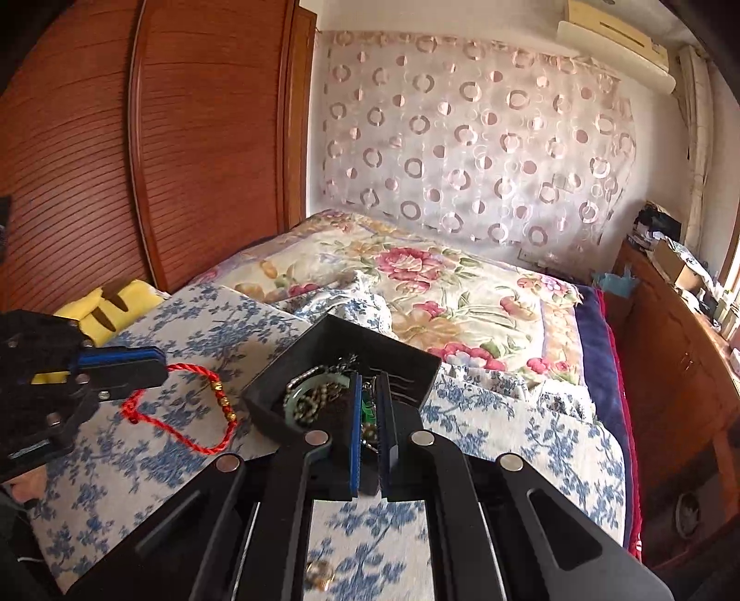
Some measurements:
(1) Along the viewing direction, how far away is pixel (284, 113)? No need to be exact. Answer in a sentence.
Solution: The z-distance from the camera to pixel (284, 113) is 1017 mm.
(2) Along the viewing direction, how far away is pixel (564, 164)? No need to be exact. Answer in a sentence.
Solution: The z-distance from the camera to pixel (564, 164) is 1321 mm.
(3) Along the viewing direction, how far away is pixel (236, 282)? No need to be exact. Answer in a sentence.
Solution: The z-distance from the camera to pixel (236, 282) is 812 mm.
(4) Along the viewing direction, how far away is pixel (482, 446)? No need to be exact. Answer in a sentence.
Solution: The z-distance from the camera to pixel (482, 446) is 235 mm.
